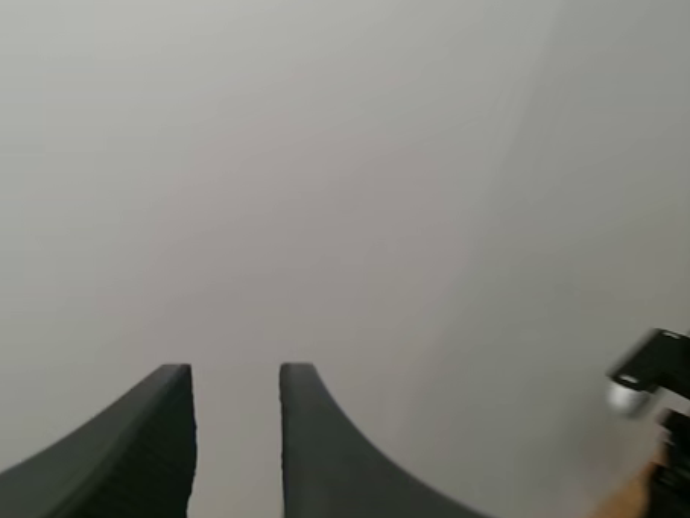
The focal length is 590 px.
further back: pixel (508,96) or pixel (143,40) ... pixel (508,96)
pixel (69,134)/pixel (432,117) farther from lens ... pixel (432,117)
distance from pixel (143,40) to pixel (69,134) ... 7.5 centimeters
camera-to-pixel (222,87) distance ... 37.6 centimeters
